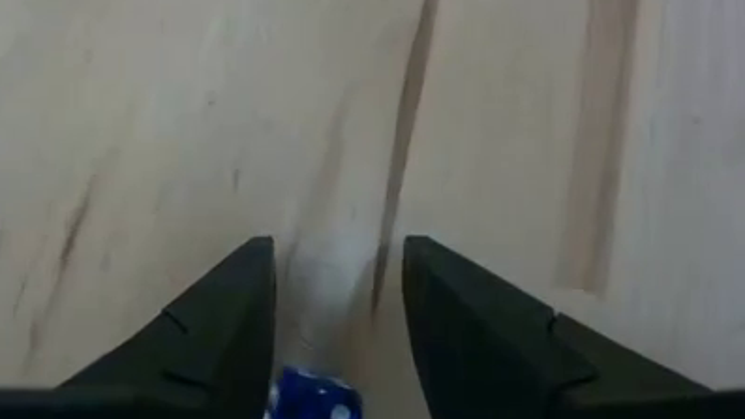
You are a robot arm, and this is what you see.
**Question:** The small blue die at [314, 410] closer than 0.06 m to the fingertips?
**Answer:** Yes

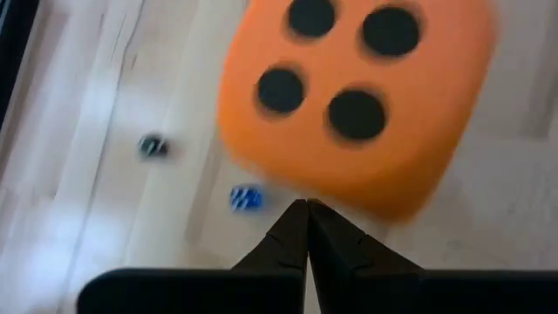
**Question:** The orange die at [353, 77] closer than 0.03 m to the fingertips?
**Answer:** No

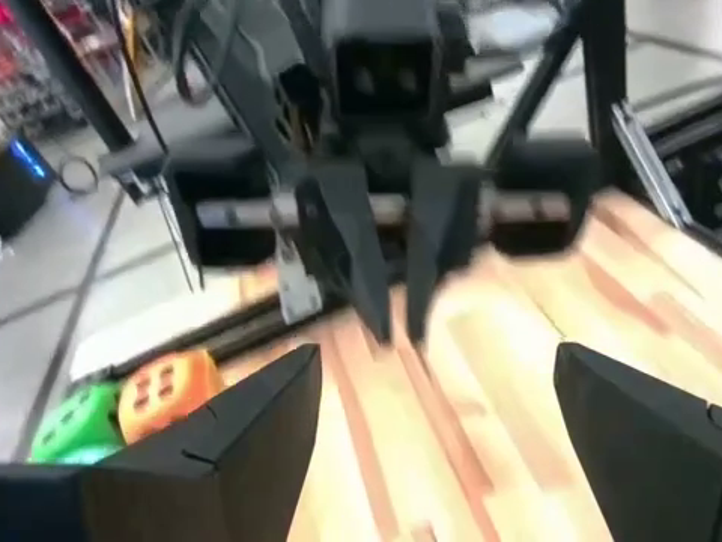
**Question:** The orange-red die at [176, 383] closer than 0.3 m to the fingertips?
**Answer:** No

